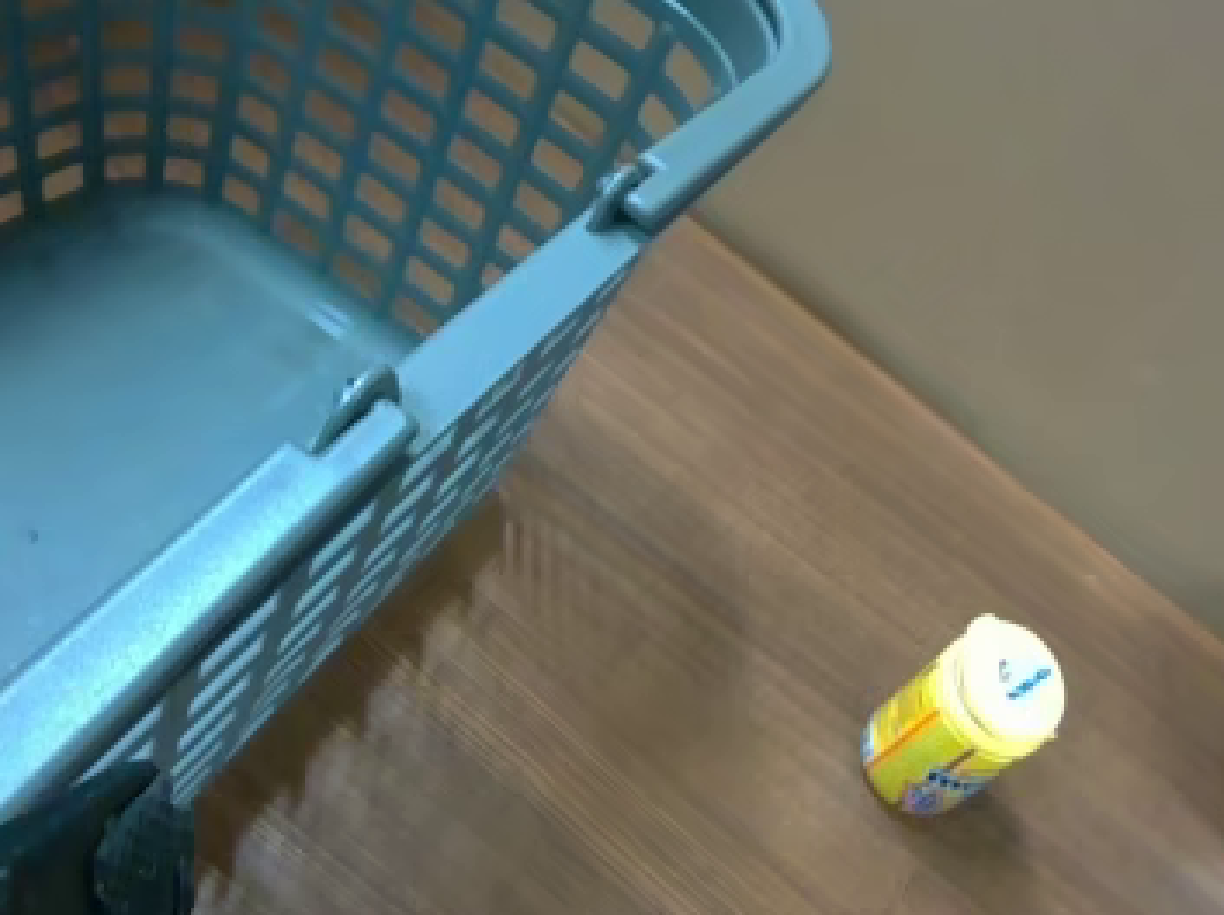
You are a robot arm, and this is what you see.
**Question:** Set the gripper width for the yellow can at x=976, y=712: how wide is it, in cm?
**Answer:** 5.2 cm

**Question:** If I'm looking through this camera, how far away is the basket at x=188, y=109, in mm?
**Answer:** 505 mm

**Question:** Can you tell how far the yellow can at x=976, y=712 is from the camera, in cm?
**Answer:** 47.1 cm

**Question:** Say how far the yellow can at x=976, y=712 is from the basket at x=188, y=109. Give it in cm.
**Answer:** 43.9 cm

